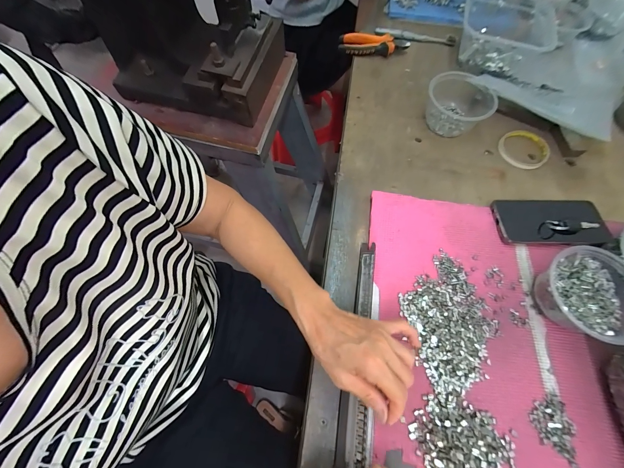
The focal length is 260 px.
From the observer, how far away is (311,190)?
1.185 m

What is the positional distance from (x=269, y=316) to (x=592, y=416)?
0.508 m

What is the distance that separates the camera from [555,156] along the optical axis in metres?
0.481

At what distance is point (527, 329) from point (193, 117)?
0.668 metres

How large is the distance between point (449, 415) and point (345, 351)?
0.161m

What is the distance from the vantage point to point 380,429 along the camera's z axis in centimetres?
30.5

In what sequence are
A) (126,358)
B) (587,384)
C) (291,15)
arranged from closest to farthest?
1. (126,358)
2. (587,384)
3. (291,15)

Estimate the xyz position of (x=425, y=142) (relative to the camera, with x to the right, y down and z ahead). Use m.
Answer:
(0.207, -0.167, 0.484)

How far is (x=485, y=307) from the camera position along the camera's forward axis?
1.181 feet

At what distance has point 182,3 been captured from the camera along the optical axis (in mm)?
415

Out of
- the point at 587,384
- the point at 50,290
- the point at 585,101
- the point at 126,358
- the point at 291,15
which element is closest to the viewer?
the point at 50,290

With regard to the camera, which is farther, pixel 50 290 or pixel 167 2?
pixel 167 2

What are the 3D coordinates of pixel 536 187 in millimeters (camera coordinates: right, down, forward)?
(383, -79, 451)

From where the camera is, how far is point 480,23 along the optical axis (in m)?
0.594

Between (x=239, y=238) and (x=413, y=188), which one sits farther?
(x=413, y=188)

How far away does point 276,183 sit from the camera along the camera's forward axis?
67.1cm

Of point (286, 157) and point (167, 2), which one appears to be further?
point (286, 157)

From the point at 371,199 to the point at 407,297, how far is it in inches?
6.20

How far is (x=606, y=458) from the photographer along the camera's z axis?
29.8 cm

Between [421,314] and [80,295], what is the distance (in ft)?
1.172

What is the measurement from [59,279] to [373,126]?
49.2cm

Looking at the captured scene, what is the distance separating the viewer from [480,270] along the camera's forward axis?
0.383 meters

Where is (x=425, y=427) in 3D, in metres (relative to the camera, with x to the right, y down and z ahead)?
(0.130, 0.222, 0.303)
